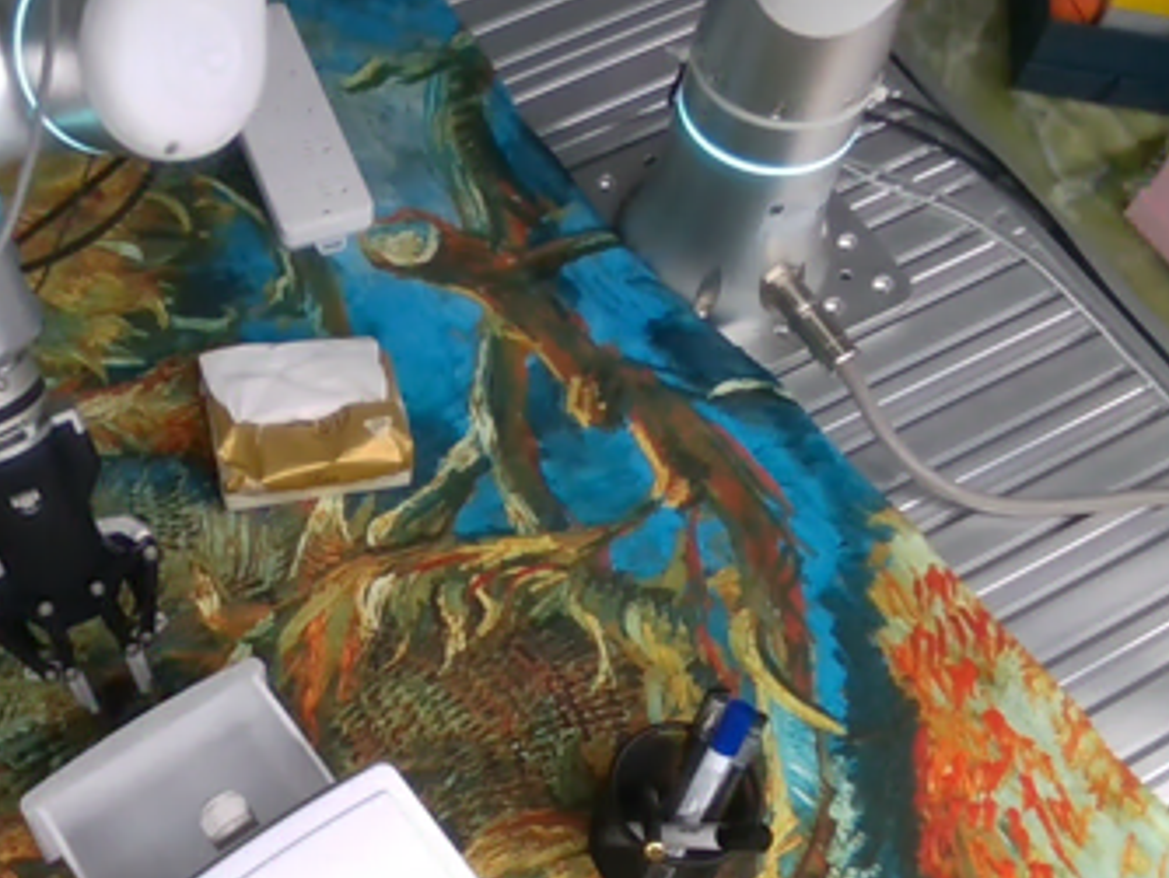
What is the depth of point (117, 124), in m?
0.745
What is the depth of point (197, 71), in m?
0.745
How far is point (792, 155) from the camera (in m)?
1.065
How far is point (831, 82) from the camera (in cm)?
100.5
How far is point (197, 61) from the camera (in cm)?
74.4
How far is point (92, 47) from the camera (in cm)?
72.8
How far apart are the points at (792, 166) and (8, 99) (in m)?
0.543
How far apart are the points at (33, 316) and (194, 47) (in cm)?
18.7
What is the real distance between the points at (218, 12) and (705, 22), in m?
0.422
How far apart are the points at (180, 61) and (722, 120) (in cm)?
45.8
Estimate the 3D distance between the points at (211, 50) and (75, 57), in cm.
6.3
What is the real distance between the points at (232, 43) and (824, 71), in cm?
42.8
